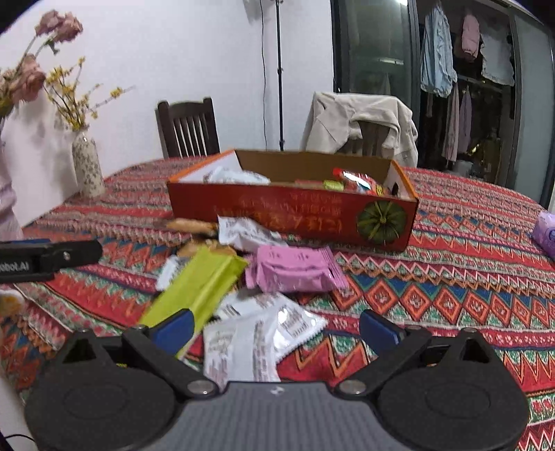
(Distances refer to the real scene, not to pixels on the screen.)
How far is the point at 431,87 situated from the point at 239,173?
2606 millimetres

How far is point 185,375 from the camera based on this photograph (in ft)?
0.198

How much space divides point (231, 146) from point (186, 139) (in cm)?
47.0

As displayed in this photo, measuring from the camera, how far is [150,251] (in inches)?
12.26

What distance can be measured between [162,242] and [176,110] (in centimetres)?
87.1

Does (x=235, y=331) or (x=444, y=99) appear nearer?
(x=235, y=331)

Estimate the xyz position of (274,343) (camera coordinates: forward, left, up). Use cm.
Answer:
(17.9, 0.3, -6.7)

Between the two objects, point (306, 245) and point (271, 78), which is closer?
point (306, 245)

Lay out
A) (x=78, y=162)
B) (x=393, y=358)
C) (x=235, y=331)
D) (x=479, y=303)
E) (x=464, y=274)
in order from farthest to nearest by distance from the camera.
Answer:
(x=78, y=162) → (x=464, y=274) → (x=479, y=303) → (x=235, y=331) → (x=393, y=358)

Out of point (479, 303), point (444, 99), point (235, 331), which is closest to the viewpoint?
point (235, 331)

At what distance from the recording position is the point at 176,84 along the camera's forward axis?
0.902m

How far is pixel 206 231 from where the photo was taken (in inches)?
10.74

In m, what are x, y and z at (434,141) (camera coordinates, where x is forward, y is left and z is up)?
(2.654, -2.010, 1.402)

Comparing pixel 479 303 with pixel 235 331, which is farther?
pixel 479 303

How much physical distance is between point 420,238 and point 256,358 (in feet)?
0.931

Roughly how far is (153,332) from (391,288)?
0.219m

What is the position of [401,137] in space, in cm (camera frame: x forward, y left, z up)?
(103.7, -58.5, 53.8)

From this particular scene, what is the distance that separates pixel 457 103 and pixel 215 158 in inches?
123.48

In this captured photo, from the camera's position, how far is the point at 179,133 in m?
0.976

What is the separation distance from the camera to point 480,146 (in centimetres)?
263.0

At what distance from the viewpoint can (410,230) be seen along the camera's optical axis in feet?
0.896

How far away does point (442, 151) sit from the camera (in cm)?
265.1

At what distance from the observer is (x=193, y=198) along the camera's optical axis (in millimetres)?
334
